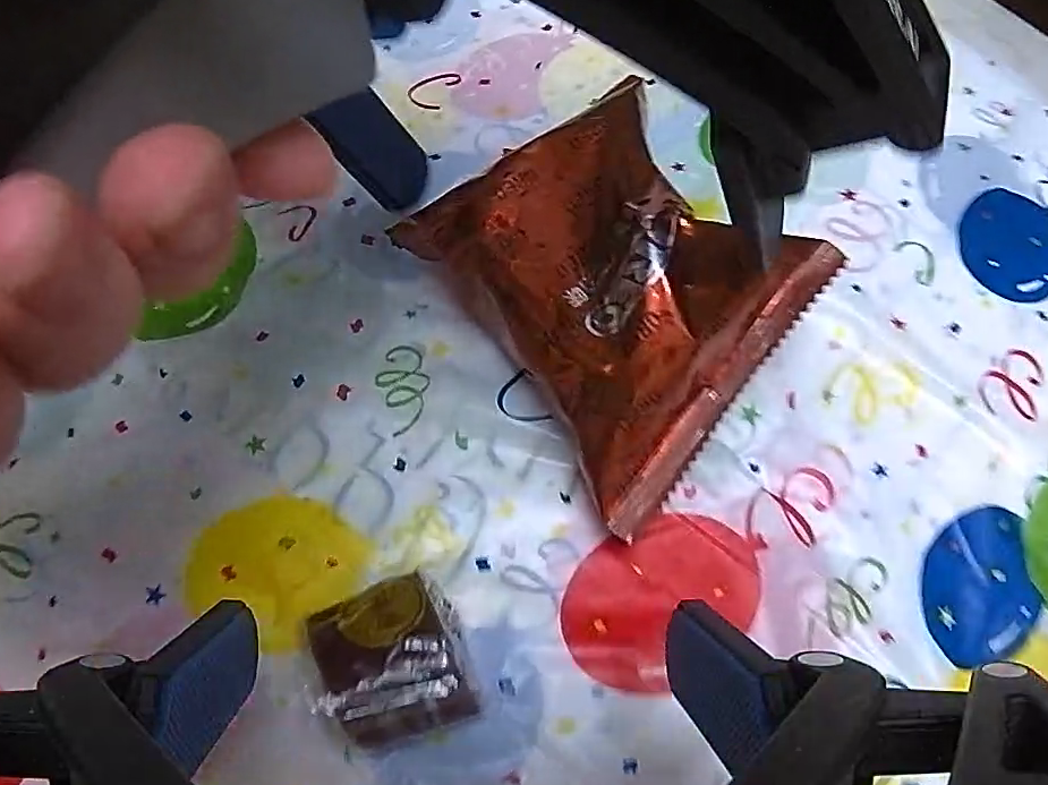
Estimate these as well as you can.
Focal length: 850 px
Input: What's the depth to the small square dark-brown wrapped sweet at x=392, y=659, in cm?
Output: In camera coordinates, the small square dark-brown wrapped sweet at x=392, y=659 has a depth of 17.0 centimetres.
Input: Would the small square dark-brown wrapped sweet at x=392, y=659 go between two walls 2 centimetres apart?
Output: no
